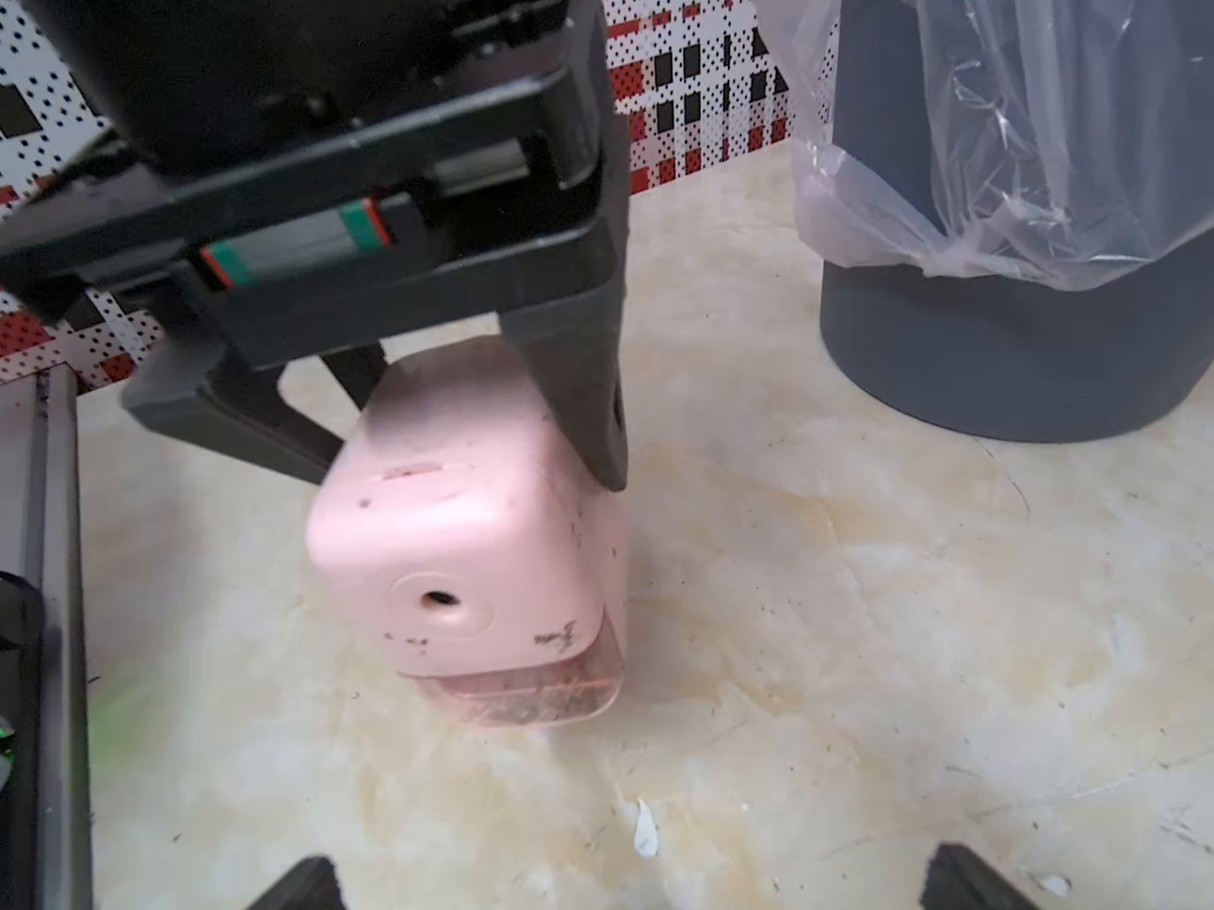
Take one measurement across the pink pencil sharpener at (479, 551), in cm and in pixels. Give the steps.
Physical span ≈ 9.3 cm
Opposite edges: (372, 397), (593, 715)
Apparent span = √((593 − 372)² + (715 − 397)²) = 387 px
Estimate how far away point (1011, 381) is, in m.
0.28
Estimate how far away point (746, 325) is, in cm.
39.4
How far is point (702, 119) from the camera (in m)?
0.60
